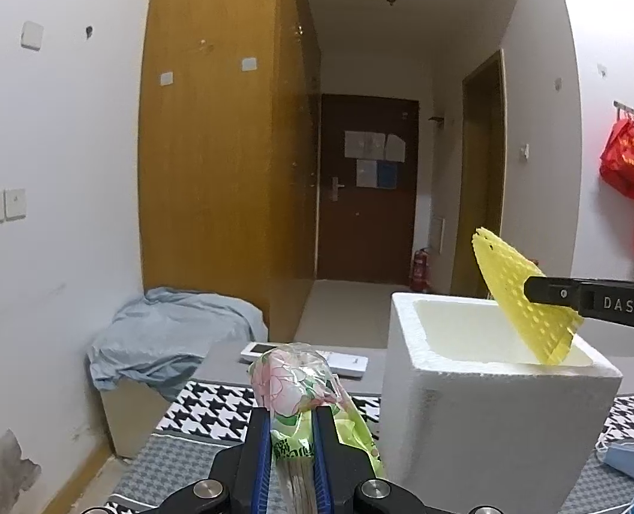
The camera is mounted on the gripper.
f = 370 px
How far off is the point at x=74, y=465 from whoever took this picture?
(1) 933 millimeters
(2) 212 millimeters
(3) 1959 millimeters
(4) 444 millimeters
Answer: 1
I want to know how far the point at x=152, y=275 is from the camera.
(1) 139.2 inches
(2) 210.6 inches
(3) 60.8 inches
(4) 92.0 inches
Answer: 3
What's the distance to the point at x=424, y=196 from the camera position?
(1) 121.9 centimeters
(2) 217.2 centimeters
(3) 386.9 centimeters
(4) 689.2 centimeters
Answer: 3
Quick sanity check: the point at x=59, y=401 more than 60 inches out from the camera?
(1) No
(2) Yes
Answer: 1
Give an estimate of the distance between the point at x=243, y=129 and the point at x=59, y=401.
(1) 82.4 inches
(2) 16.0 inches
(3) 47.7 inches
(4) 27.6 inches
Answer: 3
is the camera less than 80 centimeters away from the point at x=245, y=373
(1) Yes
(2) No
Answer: 1
